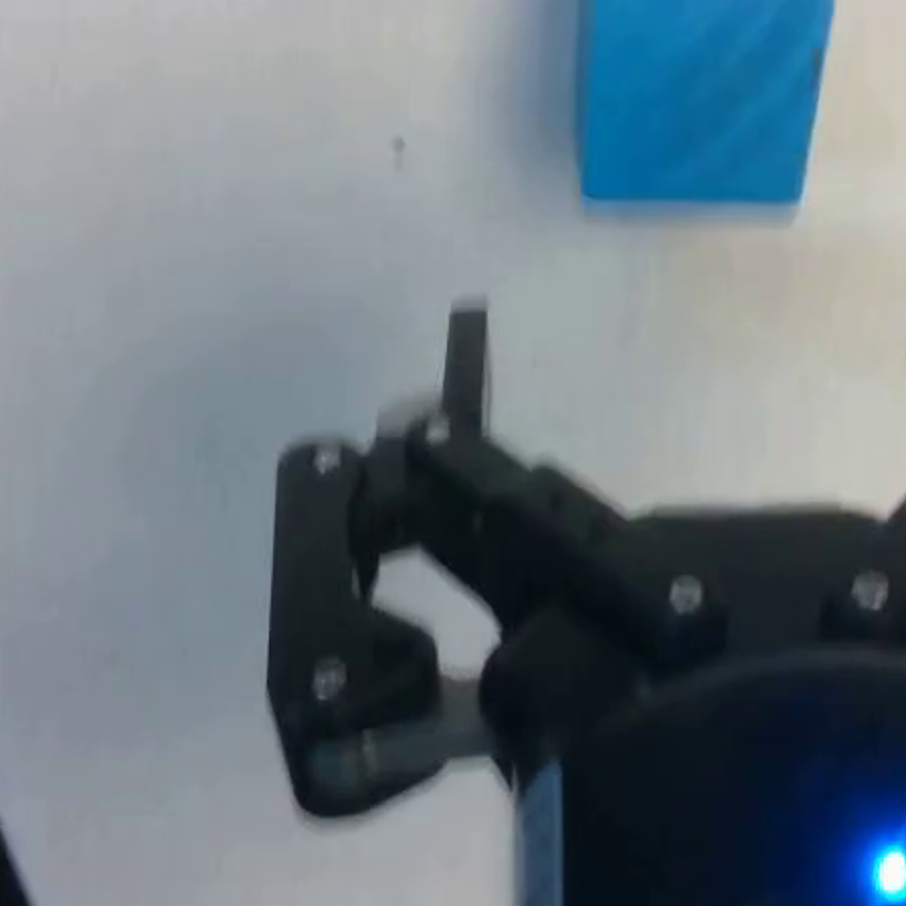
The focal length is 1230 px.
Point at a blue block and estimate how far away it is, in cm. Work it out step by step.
Position in the image: (696, 73)
Endpoints: (579, 94), (818, 94)
Apparent size = 818 - 579 = 239 px
True size: about 5.0 cm
Distance = focal length * true size / apparent size = 1230 * 5.0 / 239 = 25.7 cm
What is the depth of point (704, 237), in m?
0.330
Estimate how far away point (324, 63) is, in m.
0.304
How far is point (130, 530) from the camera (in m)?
0.385
